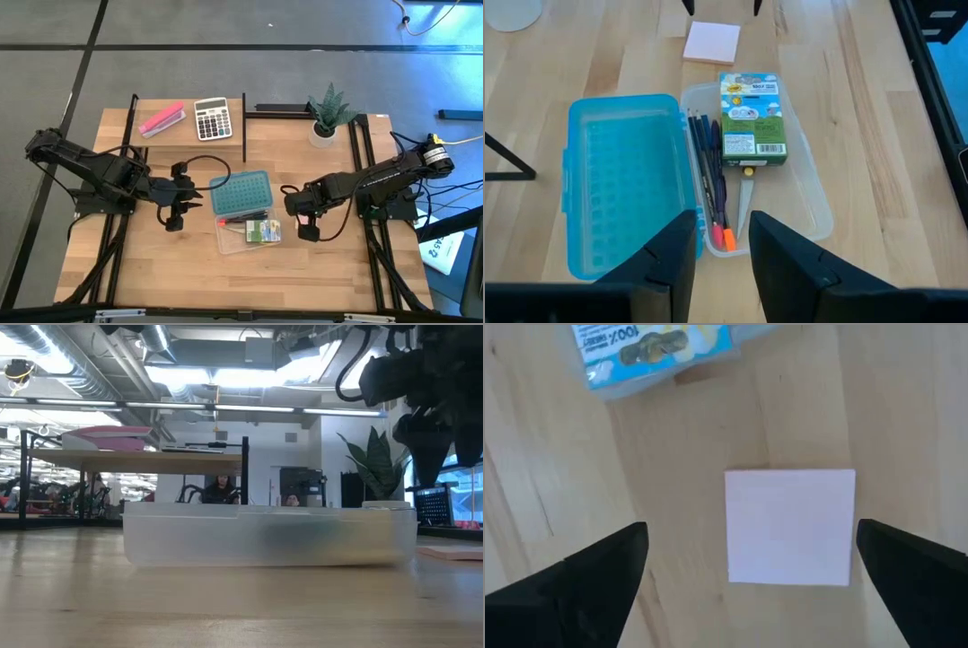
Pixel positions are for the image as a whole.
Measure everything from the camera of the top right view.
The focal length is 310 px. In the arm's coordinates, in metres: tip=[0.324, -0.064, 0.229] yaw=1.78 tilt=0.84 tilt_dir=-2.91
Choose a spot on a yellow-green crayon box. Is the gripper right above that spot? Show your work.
Yellow-green crayon box: at (751, 121)
Going straight down, the gripper lands at: (712, 299)
Offset right in the image: about 0.049 m
Offset up in the image: about 0.189 m
Image right, in the arm's axes = (cos(yaw), sin(yaw)) = (cos(1.78), sin(1.78)) = (-0.208, 0.978)
Image up, in the arm's axes = (-sin(yaw), cos(yaw)) = (-0.978, -0.208)
Move = offset right * image right + offset up * image up = 0.049 * (-0.208, 0.978) + 0.189 * (-0.978, -0.208) = (-0.195, 0.009) m
Goal = tip + move = (0.324, -0.064) + (-0.195, 0.009) = (0.129, -0.055) m
Distance to move = sqrt((-0.195)^2 + 0.009^2) = 0.195 m
Lined up (within 0.02 m)? 0.195 >= 0.02, so no
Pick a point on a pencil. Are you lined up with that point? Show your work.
Pencil: at (708, 185)
Going straight down, the gripper lands at: (712, 299)
Offset right in the image: about -0.001 m
Offset up in the image: about 0.123 m
Image right, in the arm's axes = (cos(yaw), sin(yaw)) = (cos(1.78), sin(1.78)) = (-0.208, 0.978)
Image up, in the arm's axes = (-sin(yaw), cos(yaw)) = (-0.978, -0.208)
Move = offset right * image right + offset up * image up = -0.001 * (-0.208, 0.978) + 0.123 * (-0.978, -0.208) = (-0.120, -0.027) m
Goal = tip + move = (0.324, -0.064) + (-0.120, -0.027) = (0.204, -0.091) m
Distance to move = sqrt((-0.120)^2 + (-0.027)^2) = 0.123 m
Lined up (within 0.02 m)? 0.123 >= 0.02, so no
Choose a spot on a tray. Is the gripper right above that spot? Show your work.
Tray: at (812, 204)
Going straight down, the gripper lands at: (712, 299)
Offset right in the image: about 0.118 m
Offset up in the image: about 0.100 m
Image right, in the arm's axes = (cos(yaw), sin(yaw)) = (cos(1.78), sin(1.78)) = (-0.208, 0.978)
Image up, in the arm's axes = (-sin(yaw), cos(yaw)) = (-0.978, -0.208)
Move = offset right * image right + offset up * image up = 0.118 * (-0.208, 0.978) + 0.100 * (-0.978, -0.208) = (-0.122, 0.095) m
Goal = tip + move = (0.324, -0.064) + (-0.122, 0.095) = (0.202, 0.031) m
Distance to move = sqrt((-0.122)^2 + 0.095^2) = 0.155 m
Lined up (within 0.02 m)? 0.155 >= 0.02, so no
